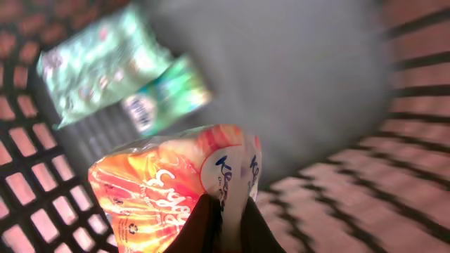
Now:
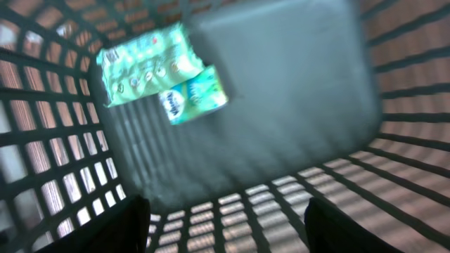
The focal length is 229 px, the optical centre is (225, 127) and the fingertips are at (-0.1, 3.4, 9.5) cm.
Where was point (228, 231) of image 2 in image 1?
out of view
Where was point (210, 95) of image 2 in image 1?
[183, 96]
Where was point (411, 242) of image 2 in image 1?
out of view
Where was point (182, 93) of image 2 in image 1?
[151, 96]
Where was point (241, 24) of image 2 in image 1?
out of view
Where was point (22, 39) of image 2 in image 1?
out of view
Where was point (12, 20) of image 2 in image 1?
out of view
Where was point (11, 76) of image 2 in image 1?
out of view
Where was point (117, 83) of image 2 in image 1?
[64, 97]
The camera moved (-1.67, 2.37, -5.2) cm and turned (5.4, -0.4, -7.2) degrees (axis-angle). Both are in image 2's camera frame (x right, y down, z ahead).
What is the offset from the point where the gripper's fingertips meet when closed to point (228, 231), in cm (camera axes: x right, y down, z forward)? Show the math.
Match in image 1: out of view, so can't triangulate
Depth by eye ≈ 22.3 cm
Right of the camera = (x - centre x) * depth / focal length = (228 - 225) * 22.3 / 229 = 0.3 cm
Down from the camera = (y - centre y) * depth / focal length = (231 - 127) * 22.3 / 229 = 10.1 cm
From the fingertips = (right, down, depth) - fingertips = (0.3, 10.1, 22.3) - (-0.1, 3.4, 9.5) = (0.4, 6.7, 12.8) cm
Between the fingers? no
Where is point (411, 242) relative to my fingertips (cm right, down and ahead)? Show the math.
Match in image 1: out of view, so can't triangulate
Depth by eye ≈ 15.0 cm
Right of the camera = (x - centre x) * depth / focal length = (411 - 225) * 15.0 / 229 = 12.2 cm
Down from the camera = (y - centre y) * depth / focal length = (242 - 127) * 15.0 / 229 = 7.5 cm
From the fingertips = (right, down, depth) - fingertips = (12.2, 7.5, 15.0) - (-0.1, 3.4, 9.5) = (12.3, 4.1, 5.5) cm
Between the fingers? no
